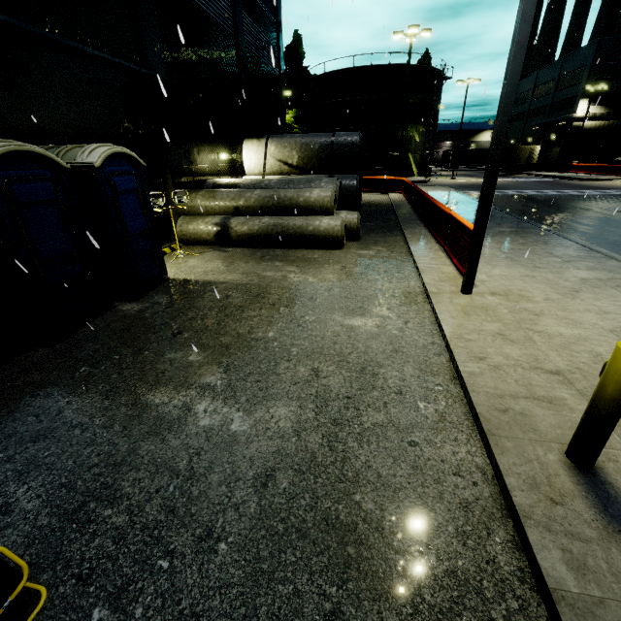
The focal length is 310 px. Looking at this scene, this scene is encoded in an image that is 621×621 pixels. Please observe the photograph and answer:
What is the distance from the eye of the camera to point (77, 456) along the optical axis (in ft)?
10.3

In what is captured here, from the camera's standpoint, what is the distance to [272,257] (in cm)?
940

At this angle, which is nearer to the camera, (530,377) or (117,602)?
(117,602)

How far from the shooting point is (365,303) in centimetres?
632

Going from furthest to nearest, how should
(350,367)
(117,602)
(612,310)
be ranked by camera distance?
(612,310)
(350,367)
(117,602)

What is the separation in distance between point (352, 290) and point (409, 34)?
23.0 metres

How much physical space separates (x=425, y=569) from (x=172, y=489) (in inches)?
85.5

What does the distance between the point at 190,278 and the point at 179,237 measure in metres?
3.68

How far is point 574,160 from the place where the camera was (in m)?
43.8

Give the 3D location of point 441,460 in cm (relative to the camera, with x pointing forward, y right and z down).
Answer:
(302, 128, 146)

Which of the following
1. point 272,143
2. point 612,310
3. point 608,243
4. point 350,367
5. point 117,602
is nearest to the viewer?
point 117,602

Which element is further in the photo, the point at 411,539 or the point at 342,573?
the point at 411,539

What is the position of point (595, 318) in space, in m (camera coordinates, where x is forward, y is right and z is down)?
(5.21, 4.78, 0.14)

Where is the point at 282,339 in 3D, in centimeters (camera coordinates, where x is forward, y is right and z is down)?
(512, -46, 47)

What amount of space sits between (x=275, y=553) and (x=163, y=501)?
110 cm

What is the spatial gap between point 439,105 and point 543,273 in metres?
44.7

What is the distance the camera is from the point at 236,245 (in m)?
10.7

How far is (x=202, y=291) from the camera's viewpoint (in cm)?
707

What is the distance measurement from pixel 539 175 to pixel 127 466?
178ft

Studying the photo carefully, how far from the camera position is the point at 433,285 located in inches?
264

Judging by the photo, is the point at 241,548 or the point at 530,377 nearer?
the point at 241,548

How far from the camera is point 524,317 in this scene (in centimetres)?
530

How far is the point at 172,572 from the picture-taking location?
224 cm
